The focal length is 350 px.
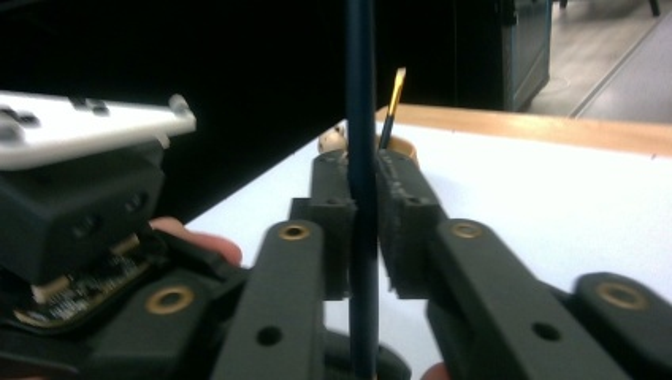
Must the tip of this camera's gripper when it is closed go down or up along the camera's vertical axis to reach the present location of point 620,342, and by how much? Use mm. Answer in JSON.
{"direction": "down", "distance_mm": 16}

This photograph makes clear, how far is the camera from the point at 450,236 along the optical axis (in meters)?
0.072

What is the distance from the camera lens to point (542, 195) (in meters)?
0.311

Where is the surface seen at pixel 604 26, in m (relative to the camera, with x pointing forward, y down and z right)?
(2.570, -1.232, 2.021)

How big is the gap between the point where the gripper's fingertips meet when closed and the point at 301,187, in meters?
0.332

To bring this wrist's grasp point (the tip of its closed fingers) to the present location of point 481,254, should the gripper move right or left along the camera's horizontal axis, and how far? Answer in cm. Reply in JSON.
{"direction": "right", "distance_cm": 1.9}

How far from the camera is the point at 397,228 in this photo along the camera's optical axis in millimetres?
80

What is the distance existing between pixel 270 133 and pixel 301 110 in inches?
6.12

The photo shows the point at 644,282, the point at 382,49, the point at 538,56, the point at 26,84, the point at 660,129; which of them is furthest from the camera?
the point at 538,56

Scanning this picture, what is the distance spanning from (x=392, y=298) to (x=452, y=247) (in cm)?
21.1

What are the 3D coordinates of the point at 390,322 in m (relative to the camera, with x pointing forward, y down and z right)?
(0.249, 0.096, 0.040)

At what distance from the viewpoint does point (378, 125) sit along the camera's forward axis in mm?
539

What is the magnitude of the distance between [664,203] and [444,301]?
30.3 cm

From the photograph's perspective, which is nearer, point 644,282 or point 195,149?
point 644,282

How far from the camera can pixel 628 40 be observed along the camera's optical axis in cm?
223.8

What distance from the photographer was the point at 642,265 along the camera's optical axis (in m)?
0.231

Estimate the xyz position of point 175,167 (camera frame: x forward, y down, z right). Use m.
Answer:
(1.041, -0.069, -0.486)

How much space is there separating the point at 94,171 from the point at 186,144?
3.331 ft

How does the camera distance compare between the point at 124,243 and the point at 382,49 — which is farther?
the point at 382,49

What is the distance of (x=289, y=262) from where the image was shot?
6.5cm

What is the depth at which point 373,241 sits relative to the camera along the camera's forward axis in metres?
0.096

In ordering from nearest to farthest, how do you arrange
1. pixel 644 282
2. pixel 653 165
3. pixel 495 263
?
pixel 495 263, pixel 644 282, pixel 653 165

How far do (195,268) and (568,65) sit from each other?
2700 millimetres

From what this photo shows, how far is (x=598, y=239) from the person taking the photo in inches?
10.11

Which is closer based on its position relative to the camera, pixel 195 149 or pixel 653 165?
pixel 653 165

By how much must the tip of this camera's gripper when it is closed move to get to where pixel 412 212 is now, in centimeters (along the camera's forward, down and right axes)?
(-3.4, -0.1, 0.9)

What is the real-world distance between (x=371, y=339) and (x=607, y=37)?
10.389ft
